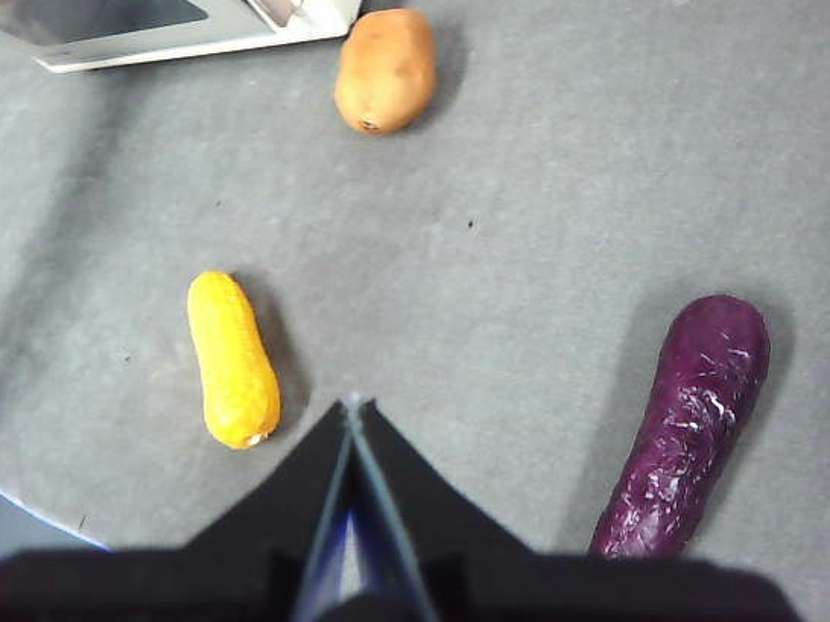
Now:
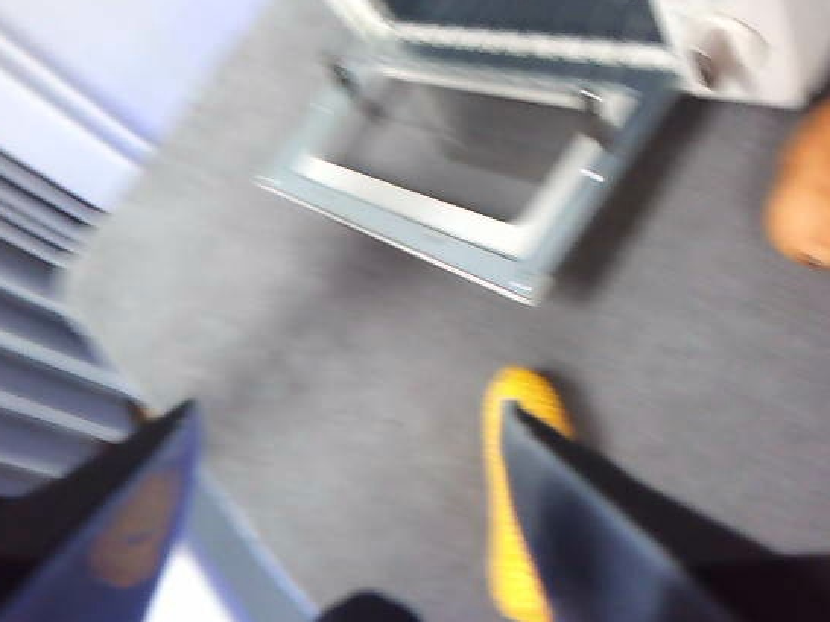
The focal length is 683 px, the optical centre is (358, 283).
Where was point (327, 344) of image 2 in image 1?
[61, 321]
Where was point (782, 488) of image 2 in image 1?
[386, 283]
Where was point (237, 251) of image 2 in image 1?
out of view
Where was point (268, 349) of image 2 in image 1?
[9, 346]
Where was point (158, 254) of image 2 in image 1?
out of view
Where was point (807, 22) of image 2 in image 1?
out of view
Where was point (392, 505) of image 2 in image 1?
[133, 420]
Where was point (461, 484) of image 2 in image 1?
[183, 379]
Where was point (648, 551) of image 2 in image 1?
on the gripper
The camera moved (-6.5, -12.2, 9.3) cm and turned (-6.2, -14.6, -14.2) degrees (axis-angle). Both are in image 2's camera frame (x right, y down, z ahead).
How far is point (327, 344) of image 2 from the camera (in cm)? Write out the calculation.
Match in image 1: (61, 321)
Lens distortion: small
Without the rotation = (61, 321) rotated by (6.2, 14.6, 14.2) degrees = (257, 199)
Parallax in y = 199 - 344 = -145 px
Pixels from centre = 199 - 283 = -84 px
Depth = (focal length · move down - pixels from centre · move ahead) / parallax = (683 · (-12.2) - (-84) · 9.3) / (-145) = (-8332.6 - (-781.2)) / (-145) = -7551.4 / (-145) = 52.1 cm
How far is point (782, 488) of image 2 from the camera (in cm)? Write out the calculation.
Match in image 1: (386, 283)
Lens distortion: small
Without the rotation = (386, 283) rotated by (6.2, 14.6, 14.2) degrees = (574, 237)
Parallax in y = 237 - 488 = -251 px
Pixels from centre = 237 - 283 = -46 px
Depth = (focal length · move down - pixels from centre · move ahead) / parallax = (683 · (-12.2) - (-46) · 9.3) / (-251) = (-8332.6 - (-427.8)) / (-251) = -7904.8 / (-251) = 31.5 cm
